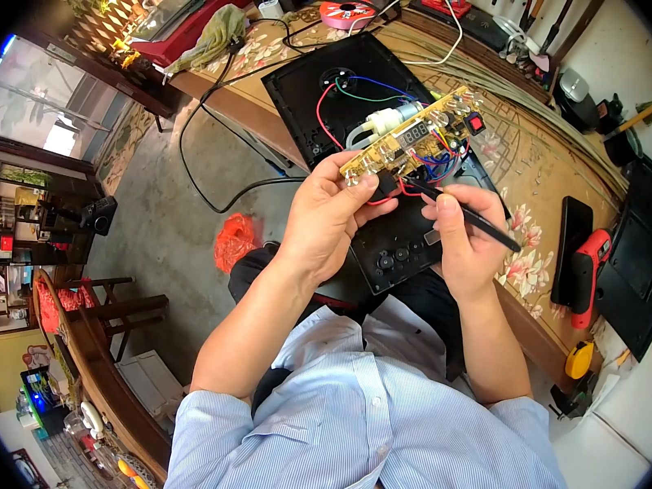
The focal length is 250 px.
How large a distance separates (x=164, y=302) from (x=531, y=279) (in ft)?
5.230

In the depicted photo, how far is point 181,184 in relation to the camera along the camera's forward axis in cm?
126.4

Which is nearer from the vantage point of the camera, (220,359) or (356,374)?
(220,359)

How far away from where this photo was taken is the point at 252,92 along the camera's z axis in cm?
36.2

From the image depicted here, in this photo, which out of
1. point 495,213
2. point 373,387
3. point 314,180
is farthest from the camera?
point 373,387

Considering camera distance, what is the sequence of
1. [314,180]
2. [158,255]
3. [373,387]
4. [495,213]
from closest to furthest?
[495,213], [314,180], [373,387], [158,255]

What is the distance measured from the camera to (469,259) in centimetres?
19.2

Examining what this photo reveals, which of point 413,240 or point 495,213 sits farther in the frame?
point 413,240

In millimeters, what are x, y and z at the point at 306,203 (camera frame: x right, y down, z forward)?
(-17, -37, 224)

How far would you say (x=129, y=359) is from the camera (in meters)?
1.077

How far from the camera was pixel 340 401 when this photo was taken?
0.261 meters

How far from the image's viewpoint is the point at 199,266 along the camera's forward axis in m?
1.195

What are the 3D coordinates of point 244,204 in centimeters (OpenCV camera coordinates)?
(-38.1, -18.6, 112.3)

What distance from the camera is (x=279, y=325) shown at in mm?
251

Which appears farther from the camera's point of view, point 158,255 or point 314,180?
point 158,255

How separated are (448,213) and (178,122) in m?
1.727

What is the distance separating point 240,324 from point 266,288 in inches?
2.17

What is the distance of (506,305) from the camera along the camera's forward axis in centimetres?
26.8

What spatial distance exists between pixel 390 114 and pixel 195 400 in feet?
1.344

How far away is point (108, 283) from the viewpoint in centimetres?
111.6

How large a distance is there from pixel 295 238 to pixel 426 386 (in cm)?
23.6

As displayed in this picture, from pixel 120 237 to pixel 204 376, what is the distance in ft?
5.642

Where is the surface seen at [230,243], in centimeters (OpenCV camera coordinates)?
(-43.9, -0.7, 109.6)
